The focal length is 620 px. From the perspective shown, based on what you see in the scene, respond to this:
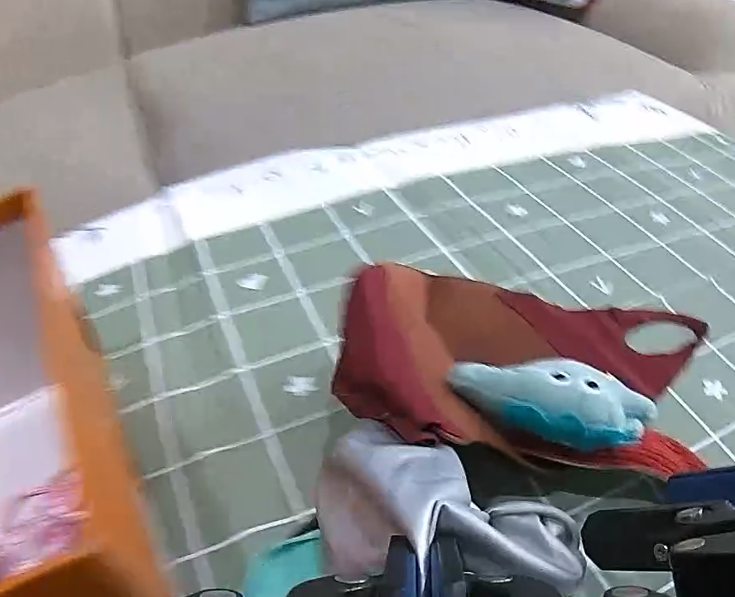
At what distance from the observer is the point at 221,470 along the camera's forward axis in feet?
0.852

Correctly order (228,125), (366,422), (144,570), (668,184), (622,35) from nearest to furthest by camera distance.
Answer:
(144,570) → (366,422) → (668,184) → (228,125) → (622,35)

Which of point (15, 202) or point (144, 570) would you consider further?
point (15, 202)

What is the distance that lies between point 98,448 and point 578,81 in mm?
652

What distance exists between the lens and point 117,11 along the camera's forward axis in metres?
0.963

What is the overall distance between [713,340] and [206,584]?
0.280 metres

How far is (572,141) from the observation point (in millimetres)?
509

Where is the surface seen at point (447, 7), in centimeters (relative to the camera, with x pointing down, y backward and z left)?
(-47.1, -90.9, -11.5)

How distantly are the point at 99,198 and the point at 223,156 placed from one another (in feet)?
0.390

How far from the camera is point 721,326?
0.308m

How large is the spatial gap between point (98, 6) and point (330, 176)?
785mm

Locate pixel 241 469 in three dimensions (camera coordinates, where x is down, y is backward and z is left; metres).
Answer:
(0.072, -0.259, 0.056)

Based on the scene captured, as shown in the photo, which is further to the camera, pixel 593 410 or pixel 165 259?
pixel 165 259

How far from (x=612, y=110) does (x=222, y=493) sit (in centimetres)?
52.7

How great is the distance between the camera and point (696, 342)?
0.298m

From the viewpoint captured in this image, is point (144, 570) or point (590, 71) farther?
point (590, 71)

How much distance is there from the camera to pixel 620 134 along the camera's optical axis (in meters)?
0.522

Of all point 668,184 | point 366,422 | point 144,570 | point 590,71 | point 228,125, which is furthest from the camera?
point 590,71

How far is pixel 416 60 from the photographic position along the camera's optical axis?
0.700m

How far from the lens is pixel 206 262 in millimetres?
394

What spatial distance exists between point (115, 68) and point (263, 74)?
34.6 cm

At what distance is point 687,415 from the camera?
0.260m

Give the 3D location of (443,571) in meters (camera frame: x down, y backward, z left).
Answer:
(0.050, -0.105, -0.013)
